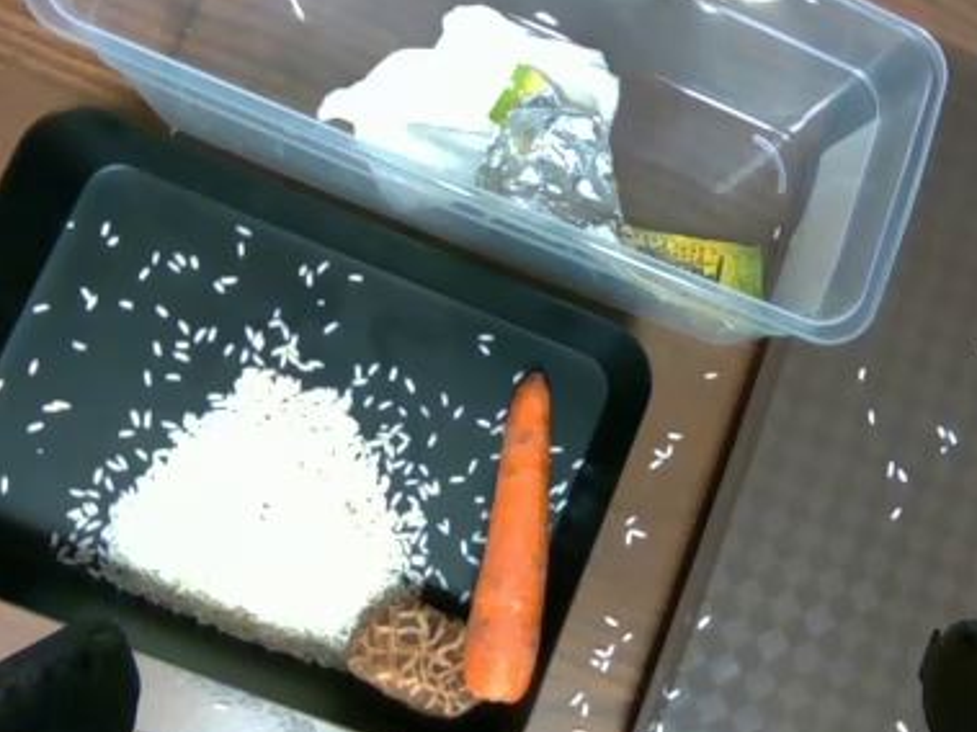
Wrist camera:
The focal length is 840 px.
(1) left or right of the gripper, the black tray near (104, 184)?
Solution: left
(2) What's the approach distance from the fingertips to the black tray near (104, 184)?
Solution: 29 centimetres
